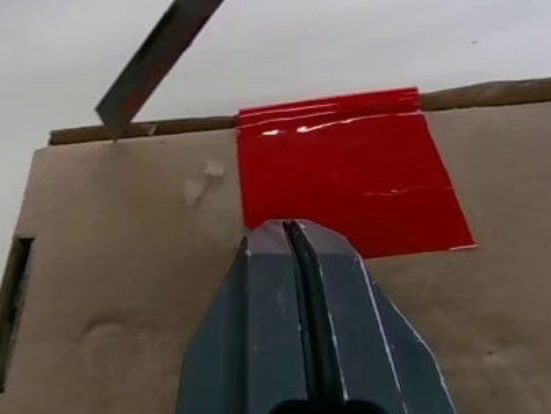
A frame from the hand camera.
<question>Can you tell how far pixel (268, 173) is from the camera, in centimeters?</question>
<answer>12.1</answer>
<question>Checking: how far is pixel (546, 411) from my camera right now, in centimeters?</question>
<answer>8.5</answer>
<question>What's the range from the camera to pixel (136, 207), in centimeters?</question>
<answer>11.8</answer>
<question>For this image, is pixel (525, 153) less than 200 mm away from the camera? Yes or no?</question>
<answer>Yes</answer>
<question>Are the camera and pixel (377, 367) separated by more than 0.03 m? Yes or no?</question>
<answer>Yes</answer>
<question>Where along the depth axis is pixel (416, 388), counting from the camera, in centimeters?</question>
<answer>6.1</answer>
